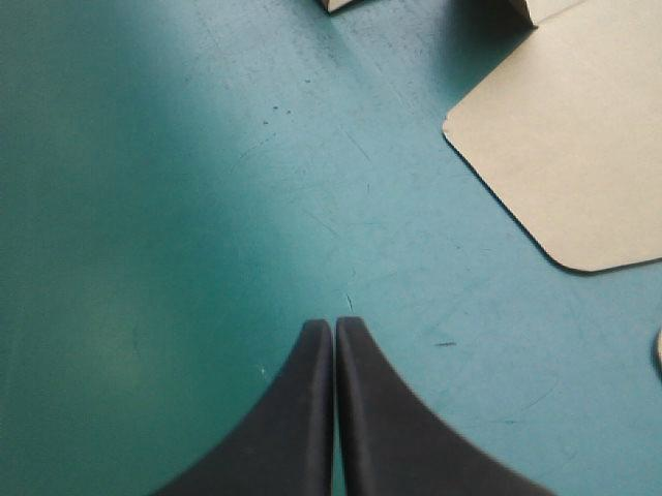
1. how far the flat panel @ [579, 155] from the spot at [242, 390]
[A] 8.1 in
[B] 11.9 in
A
2. Taking depth into account, what's the distance between the spot at [531, 424] and the spot at [283, 240]?
[A] 5.5 in
[B] 8.7 in
A
3. Is the spot at [541, 369] set back farther from the camera than the spot at [73, 321]?
[A] Yes
[B] No
B
4. Can you tell how far the flat panel @ [579, 155] is from the camera?
[A] 41.3 in
[B] 10.6 in
[C] 20.9 in
B
5. Now determine: the spot at [531, 424] or the spot at [283, 240], which is farther from the camera?
[A] the spot at [283, 240]
[B] the spot at [531, 424]
A
6. How far is the spot at [252, 302] from where the picture was taken?
[A] 9.9 in
[B] 6.7 in
[C] 4.5 in
[D] 14.7 in
A
